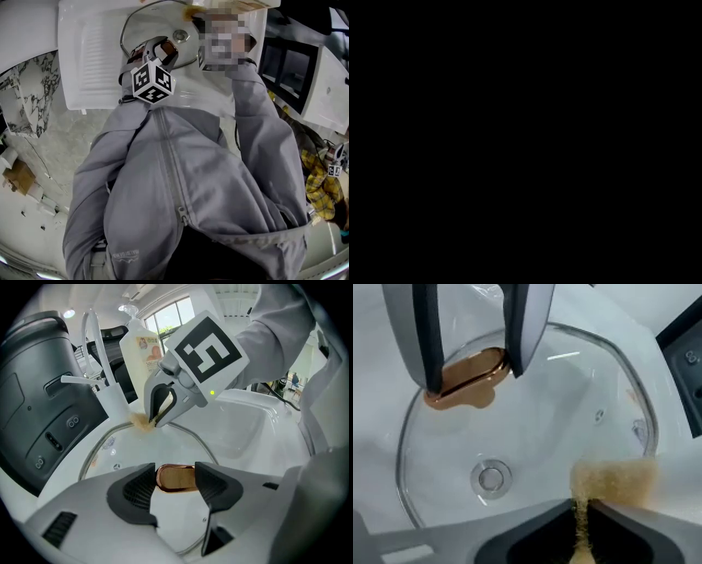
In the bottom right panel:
Q: Is the point at [598, 484] further back in the scene than the point at [581, 416]? Return a boolean.
A: False
Q: The point at [536, 473] or the point at [525, 308]: which one is farther away from the camera?
A: The point at [536, 473] is the farther one.
Q: Need the farther of the sink drain at [491, 477] and the point at [463, 363] from the camera.
A: The sink drain at [491, 477] is the farther one.
Q: From the camera's point of view, is the point at [554, 351] more than 17 centimetres away? Return a boolean.
A: True
Q: i need the depth for the point at [701, 316]
A: It's about 26.0 centimetres away.
